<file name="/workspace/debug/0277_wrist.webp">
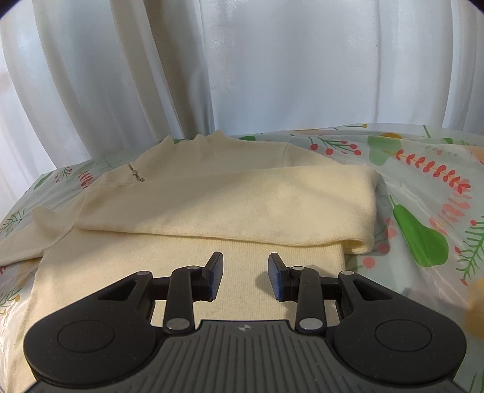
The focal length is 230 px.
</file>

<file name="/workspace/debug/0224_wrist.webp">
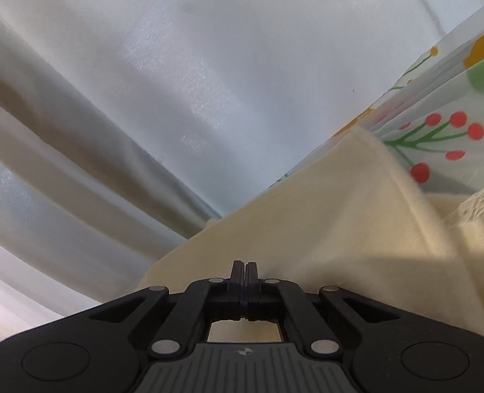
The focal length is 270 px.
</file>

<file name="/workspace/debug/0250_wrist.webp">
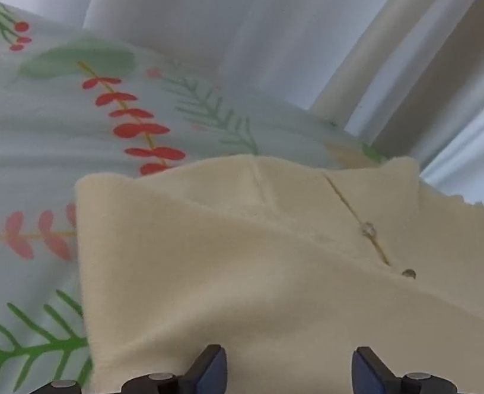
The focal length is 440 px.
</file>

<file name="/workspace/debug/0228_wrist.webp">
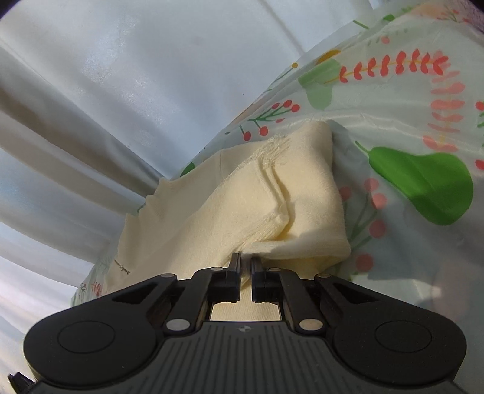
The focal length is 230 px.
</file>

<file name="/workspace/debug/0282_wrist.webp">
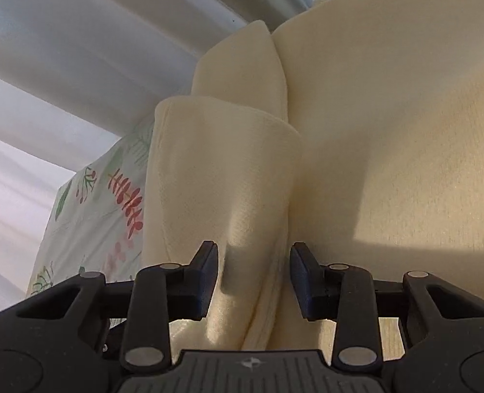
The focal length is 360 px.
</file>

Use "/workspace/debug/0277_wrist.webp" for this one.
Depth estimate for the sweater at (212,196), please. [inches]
Approx. 10.4 in.
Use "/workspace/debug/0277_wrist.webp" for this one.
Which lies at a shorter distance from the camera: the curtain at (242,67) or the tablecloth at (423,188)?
The tablecloth.
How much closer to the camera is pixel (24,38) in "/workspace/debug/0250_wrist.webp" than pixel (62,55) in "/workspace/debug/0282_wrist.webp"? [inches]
3.3 in.
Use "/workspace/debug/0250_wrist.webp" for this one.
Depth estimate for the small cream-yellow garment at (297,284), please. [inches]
Approx. 7.5 in.
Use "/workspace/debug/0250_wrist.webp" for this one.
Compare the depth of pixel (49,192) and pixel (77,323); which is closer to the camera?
Pixel (77,323).
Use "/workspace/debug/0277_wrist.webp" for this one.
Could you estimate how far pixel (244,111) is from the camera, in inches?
Approx. 16.3 in.
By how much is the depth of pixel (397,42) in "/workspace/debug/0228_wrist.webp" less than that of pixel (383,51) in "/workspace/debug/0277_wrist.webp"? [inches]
5.0 in.
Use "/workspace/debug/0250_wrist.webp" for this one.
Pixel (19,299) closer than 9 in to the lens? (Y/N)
Y.
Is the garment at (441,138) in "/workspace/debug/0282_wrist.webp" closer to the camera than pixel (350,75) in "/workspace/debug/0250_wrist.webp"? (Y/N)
Y.
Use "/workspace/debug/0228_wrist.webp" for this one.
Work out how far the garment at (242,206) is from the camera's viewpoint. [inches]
Approx. 6.7 in.
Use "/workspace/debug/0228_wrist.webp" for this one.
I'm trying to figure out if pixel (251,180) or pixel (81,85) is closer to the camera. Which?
Pixel (251,180).
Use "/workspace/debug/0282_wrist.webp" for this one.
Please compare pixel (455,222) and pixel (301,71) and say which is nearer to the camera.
Pixel (455,222).
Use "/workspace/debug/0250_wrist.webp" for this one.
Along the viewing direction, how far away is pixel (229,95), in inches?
Approx. 13.0 in.
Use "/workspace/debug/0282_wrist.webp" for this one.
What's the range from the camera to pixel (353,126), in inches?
Approx. 7.0 in.
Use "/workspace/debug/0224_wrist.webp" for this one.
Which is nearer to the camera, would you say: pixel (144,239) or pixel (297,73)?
Pixel (297,73).
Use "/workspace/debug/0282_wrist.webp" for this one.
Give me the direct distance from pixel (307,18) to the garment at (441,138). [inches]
Approx. 5.9 in.
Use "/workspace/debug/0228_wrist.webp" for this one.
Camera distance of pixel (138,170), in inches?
Approx. 15.2 in.
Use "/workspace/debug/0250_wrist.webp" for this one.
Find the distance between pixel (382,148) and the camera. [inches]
Approx. 15.9 in.
